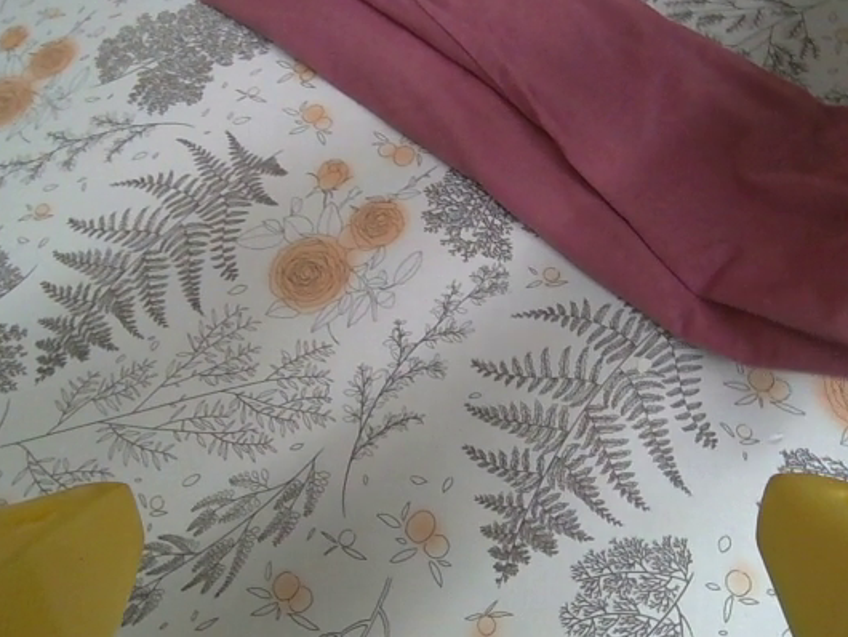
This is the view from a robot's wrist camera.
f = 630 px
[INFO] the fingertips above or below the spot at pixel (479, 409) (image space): below
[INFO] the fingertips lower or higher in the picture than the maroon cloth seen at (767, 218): lower
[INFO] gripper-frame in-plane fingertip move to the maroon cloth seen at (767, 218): 6 inches right / 1 inch down
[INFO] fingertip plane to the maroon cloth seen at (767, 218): 8 inches
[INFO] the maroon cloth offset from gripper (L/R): 6 inches right
